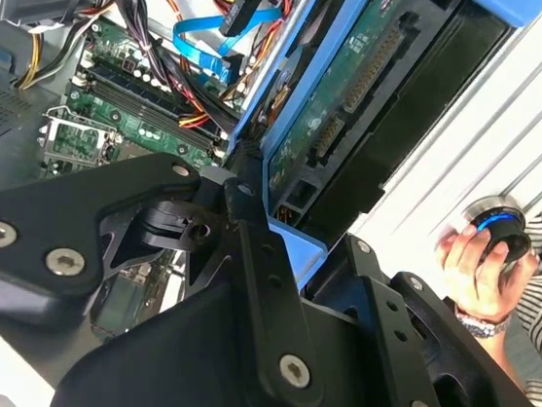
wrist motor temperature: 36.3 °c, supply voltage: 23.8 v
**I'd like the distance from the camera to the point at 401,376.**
That's 7.3 cm.

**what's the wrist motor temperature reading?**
the wrist motor temperature is 36.3 °c.

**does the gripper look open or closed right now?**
the gripper looks closed, with its fingers together.

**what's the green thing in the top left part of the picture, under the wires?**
it's a green circuit board with slots and small electronic parts on it.

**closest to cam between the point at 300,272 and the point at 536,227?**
The nearer one is the point at 300,272.

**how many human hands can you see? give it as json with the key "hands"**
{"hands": 1}

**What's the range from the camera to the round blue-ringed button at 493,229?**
It's about 43.9 cm away.

